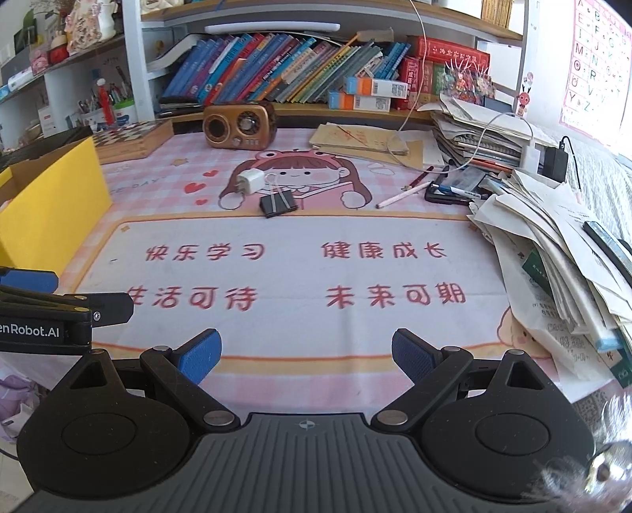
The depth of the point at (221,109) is 0.467 m.
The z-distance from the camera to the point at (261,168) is 0.450 m.
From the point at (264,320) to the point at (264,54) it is 0.641 m.
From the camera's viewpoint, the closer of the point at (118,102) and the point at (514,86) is the point at (514,86).
